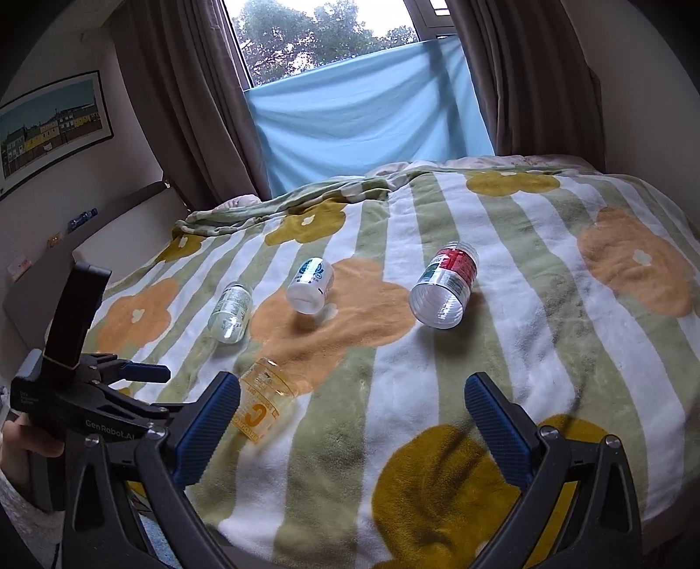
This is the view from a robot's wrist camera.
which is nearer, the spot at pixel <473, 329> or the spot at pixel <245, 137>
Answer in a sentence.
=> Looking at the spot at pixel <473, 329> and the spot at pixel <245, 137>, what sits nearer the lens is the spot at pixel <473, 329>.
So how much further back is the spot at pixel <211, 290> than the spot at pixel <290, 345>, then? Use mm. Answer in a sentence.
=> Depth-wise, the spot at pixel <211, 290> exceeds the spot at pixel <290, 345> by 230 mm.
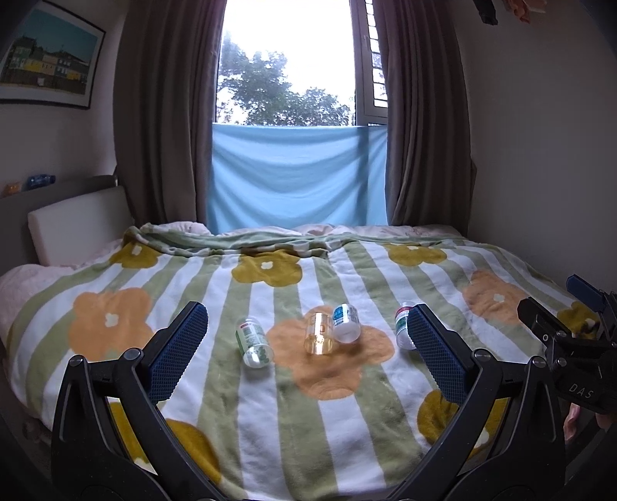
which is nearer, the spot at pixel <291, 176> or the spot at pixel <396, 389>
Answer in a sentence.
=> Looking at the spot at pixel <291, 176> and the spot at pixel <396, 389>, what sits nearer the lens is the spot at pixel <396, 389>.
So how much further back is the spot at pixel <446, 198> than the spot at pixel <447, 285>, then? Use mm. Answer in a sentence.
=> Depth-wise, the spot at pixel <446, 198> exceeds the spot at pixel <447, 285> by 632 mm.
